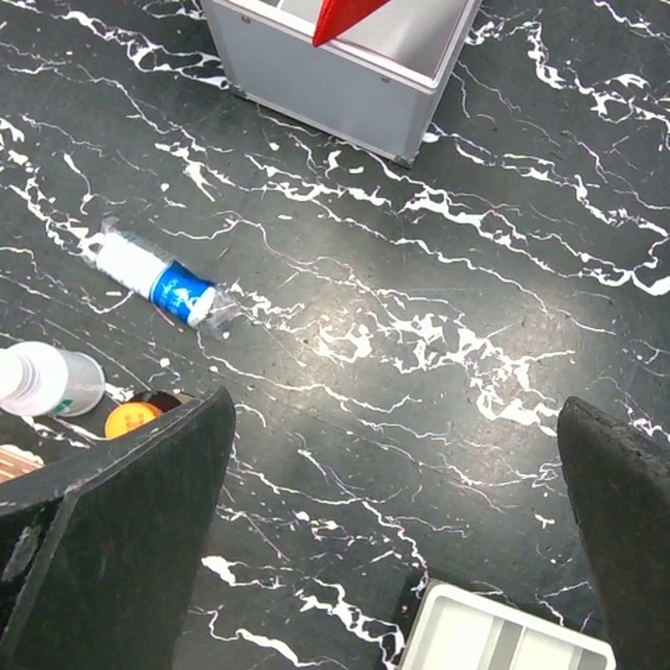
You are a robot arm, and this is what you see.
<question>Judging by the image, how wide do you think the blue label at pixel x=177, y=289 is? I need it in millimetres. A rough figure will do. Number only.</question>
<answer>31</answer>
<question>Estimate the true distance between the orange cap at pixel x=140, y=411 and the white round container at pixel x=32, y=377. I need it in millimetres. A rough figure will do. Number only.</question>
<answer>71</answer>
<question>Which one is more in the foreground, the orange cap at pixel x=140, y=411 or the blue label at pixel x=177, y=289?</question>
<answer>orange cap</answer>
